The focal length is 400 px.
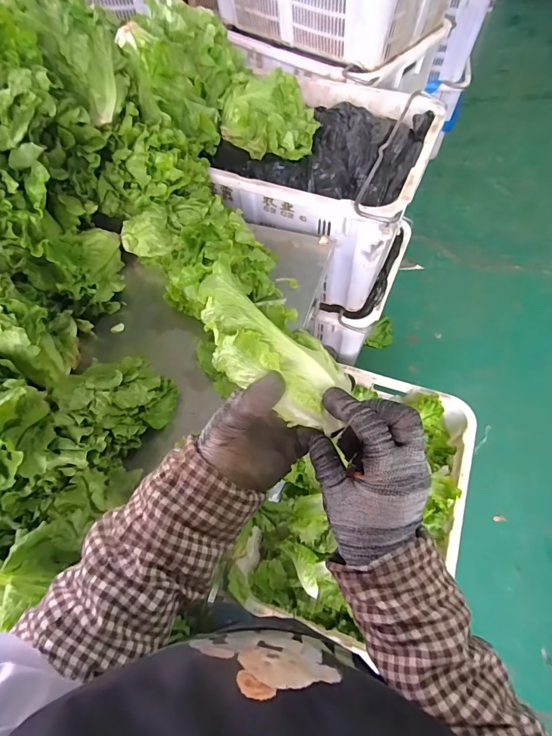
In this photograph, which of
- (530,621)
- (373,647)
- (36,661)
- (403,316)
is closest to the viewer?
(36,661)

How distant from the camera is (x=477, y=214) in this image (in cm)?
200.1

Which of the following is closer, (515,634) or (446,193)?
(515,634)

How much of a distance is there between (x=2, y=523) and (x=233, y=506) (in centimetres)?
34.6

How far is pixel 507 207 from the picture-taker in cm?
194.4

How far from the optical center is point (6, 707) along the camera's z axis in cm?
21.8

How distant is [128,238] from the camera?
0.794 meters

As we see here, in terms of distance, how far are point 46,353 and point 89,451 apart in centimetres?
19.9

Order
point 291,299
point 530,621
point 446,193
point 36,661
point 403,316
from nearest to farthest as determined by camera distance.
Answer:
point 36,661 < point 291,299 < point 530,621 < point 403,316 < point 446,193

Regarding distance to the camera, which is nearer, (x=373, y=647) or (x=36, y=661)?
(x=36, y=661)

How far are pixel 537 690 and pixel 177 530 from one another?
1475 mm

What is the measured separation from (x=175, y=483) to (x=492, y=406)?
4.734ft

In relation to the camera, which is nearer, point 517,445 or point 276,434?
point 276,434

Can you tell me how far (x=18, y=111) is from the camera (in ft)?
1.955

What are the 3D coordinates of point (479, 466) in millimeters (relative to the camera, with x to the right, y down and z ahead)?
(731, 355, 1439)

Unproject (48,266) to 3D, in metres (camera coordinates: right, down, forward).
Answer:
(-0.401, -0.179, 0.705)

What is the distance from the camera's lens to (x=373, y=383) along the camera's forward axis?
3.845 ft

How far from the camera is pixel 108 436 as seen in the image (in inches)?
21.75

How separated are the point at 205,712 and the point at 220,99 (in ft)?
3.683

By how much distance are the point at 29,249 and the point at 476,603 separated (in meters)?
1.609

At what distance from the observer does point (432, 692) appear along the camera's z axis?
0.865 ft

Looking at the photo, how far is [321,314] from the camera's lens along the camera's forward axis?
1080 mm

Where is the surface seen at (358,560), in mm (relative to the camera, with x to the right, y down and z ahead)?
(59, 138, 288)
